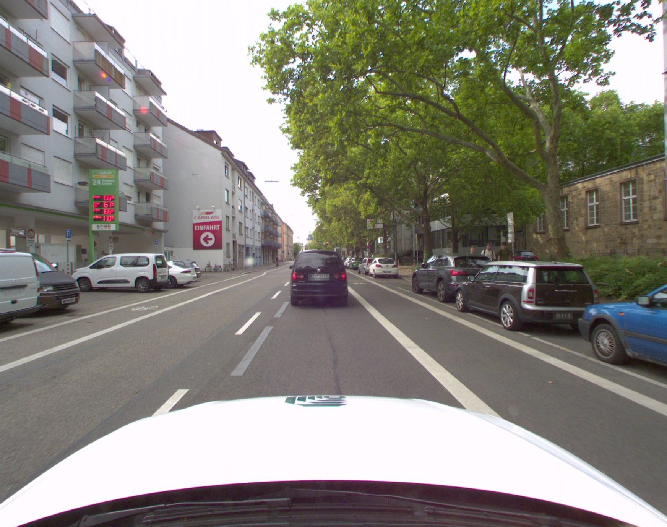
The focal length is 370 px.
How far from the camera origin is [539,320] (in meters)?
7.42

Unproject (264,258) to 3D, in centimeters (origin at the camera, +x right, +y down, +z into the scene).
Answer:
(-1322, -95, 6821)

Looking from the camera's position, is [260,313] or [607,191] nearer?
[260,313]

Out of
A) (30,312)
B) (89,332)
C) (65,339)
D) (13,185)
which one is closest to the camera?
(65,339)

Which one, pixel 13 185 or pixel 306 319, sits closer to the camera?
pixel 306 319

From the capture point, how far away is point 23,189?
16.2 meters

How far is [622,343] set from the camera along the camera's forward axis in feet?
17.7

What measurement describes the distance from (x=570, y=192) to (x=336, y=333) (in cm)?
3625

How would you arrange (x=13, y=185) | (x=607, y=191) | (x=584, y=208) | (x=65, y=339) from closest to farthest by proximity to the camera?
(x=65, y=339), (x=13, y=185), (x=607, y=191), (x=584, y=208)

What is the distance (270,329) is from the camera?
7643mm

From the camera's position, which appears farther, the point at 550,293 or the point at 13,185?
the point at 13,185

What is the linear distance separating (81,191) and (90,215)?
1700 millimetres

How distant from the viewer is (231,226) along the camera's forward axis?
41.0 meters

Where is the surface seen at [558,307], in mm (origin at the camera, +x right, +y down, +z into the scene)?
(4285, 827, 7458)

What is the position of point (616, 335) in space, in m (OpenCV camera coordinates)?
(3.93, 0.99, 5.49)

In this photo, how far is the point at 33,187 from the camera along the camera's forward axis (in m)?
16.1

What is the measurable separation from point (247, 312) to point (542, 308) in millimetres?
6938

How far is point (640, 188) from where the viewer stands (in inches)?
1112

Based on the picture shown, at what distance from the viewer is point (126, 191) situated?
90.6ft

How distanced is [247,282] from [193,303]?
1012 centimetres

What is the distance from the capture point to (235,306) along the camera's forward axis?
1134cm

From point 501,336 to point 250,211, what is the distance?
5082cm

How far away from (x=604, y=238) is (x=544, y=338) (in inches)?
1203
